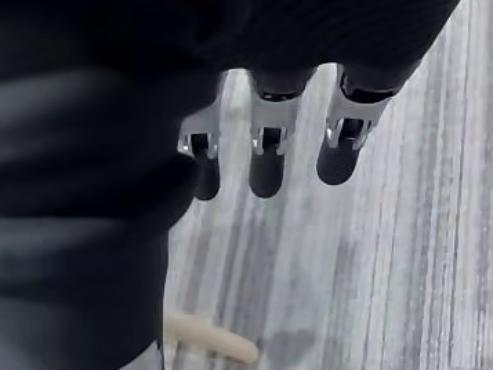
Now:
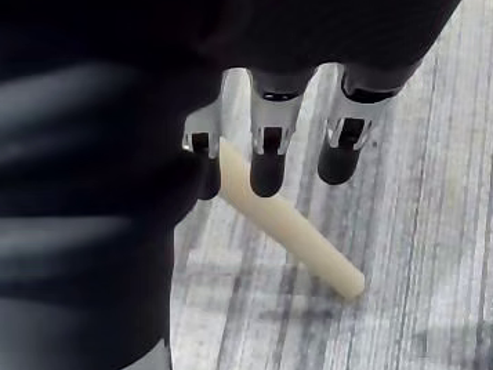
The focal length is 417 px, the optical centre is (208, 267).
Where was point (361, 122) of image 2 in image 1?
on the gripper
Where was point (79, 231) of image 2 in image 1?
on the gripper
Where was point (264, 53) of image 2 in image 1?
on the gripper
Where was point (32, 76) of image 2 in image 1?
on the gripper
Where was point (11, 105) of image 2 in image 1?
on the gripper
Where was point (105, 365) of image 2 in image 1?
on the gripper
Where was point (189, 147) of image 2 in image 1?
on the gripper
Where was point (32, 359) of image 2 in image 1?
on the gripper
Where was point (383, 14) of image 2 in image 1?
on the gripper
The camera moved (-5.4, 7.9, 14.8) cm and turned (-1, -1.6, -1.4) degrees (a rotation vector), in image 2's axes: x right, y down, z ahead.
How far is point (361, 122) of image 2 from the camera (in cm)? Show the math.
Same point in image 1: it moves with the camera, so can't triangulate
Depth: about 14.4 cm
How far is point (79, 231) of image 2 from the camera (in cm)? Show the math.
Same point in image 1: it moves with the camera, so can't triangulate
Depth: about 4.6 cm
